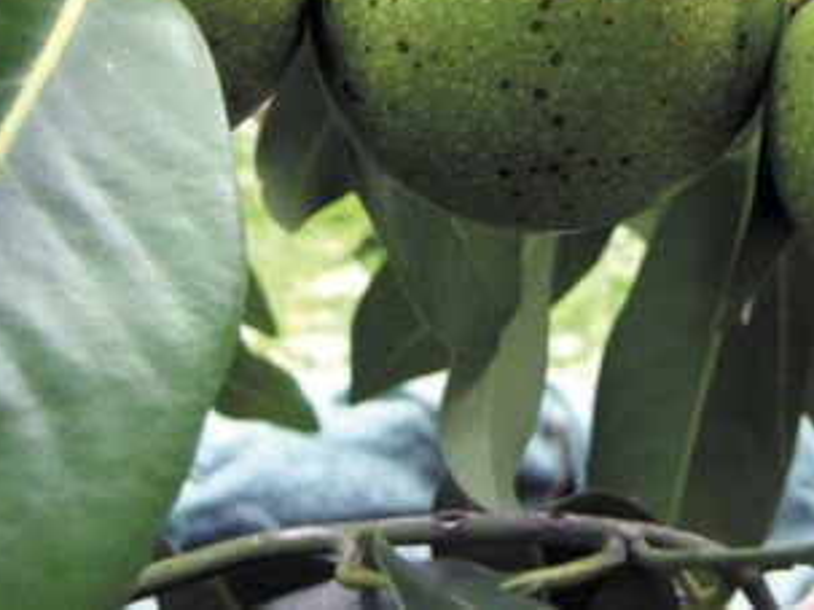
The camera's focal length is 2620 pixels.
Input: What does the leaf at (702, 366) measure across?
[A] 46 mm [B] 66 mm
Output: [A] 46 mm
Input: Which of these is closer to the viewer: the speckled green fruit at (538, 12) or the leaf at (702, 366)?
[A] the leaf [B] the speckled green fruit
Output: [B] the speckled green fruit
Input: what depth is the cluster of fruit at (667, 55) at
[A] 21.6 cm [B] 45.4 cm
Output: [B] 45.4 cm
